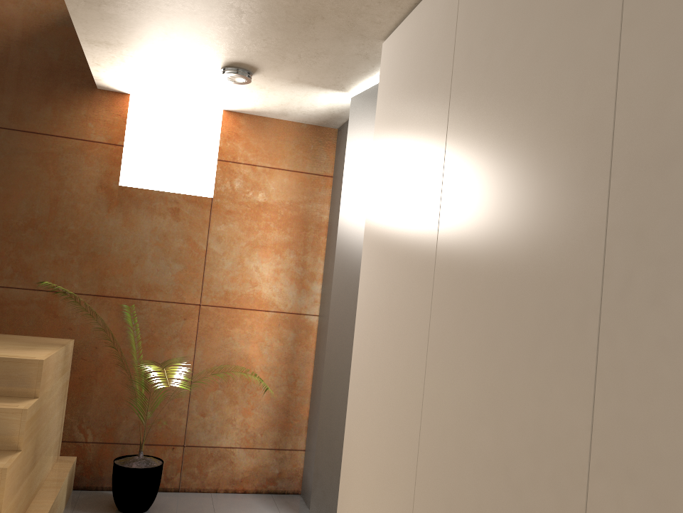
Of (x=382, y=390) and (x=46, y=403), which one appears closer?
(x=382, y=390)

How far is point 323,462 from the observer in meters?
3.39

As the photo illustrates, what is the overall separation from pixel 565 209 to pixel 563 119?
0.21m

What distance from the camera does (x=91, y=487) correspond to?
3.93m

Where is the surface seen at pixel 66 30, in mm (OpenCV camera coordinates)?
(-1747, -1436, 3971)

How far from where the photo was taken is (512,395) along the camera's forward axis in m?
1.49

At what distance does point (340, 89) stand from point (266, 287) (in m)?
1.44

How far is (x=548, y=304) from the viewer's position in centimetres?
139

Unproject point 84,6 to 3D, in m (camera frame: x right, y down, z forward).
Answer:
(-1.14, -1.11, 2.77)

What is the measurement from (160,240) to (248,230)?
57 centimetres

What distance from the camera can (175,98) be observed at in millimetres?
4069

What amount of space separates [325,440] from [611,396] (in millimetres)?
2408

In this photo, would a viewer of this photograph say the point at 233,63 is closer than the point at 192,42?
No

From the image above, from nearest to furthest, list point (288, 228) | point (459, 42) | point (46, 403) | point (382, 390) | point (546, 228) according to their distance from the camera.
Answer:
point (546, 228) → point (459, 42) → point (382, 390) → point (46, 403) → point (288, 228)

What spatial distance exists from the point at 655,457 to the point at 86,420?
3644 mm

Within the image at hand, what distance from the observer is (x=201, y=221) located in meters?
4.16

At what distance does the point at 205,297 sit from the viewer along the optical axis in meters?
4.15

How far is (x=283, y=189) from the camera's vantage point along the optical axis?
4.31 m

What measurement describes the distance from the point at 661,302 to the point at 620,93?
424mm

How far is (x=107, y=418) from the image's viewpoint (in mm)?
3968

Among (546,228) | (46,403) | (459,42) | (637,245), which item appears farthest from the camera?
(46,403)

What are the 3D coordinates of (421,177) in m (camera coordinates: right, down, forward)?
(0.28, -0.27, 2.19)

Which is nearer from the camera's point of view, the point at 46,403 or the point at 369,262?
the point at 369,262
